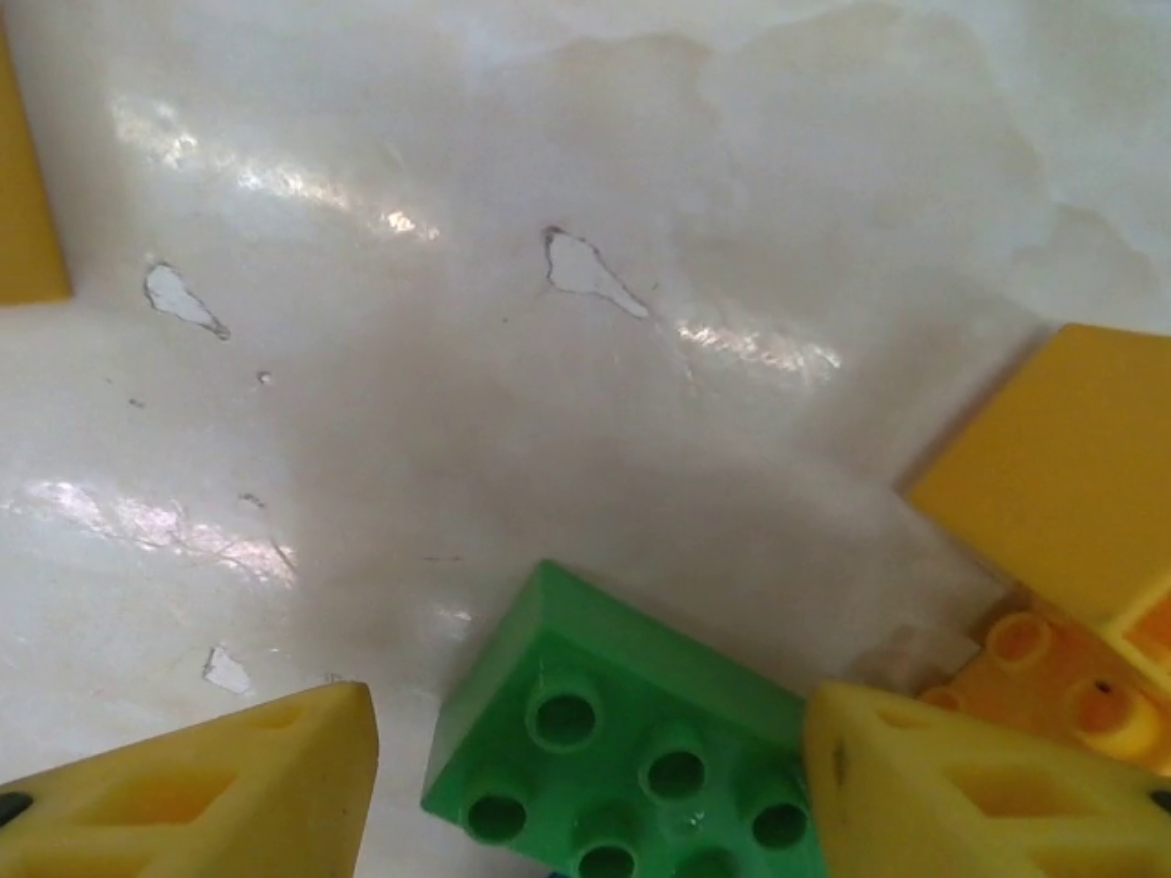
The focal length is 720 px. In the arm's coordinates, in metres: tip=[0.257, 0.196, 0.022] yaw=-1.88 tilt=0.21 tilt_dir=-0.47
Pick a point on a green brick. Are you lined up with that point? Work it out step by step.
Green brick: pixel (604, 749)
Spot straight below the gripper: (590, 718)
Gap right in the picture ≈ 0.002 m
Gap up in the picture ≈ -0.003 m
Picture right, in the arm's axes = (cos(yaw), sin(yaw)) = (cos(-1.88), sin(-1.88)) = (-0.304, -0.953)
Picture up, in the arm's axes = (-sin(yaw), cos(yaw)) = (0.953, -0.304)
Move = gap right × picture right + gap up × picture up = 0.002 × (-0.304, -0.953) + (-0.003) × (0.953, -0.304) = (-0.003, -0.001) m
New position = tip + move = (0.257, 0.196) + (-0.003, -0.001) = (0.254, 0.195) m
Distance to move = √((-0.003)² + (-0.001)²) = 0.003 m
Lined up (within 0.02 m)? 0.003 < 0.02, so yes
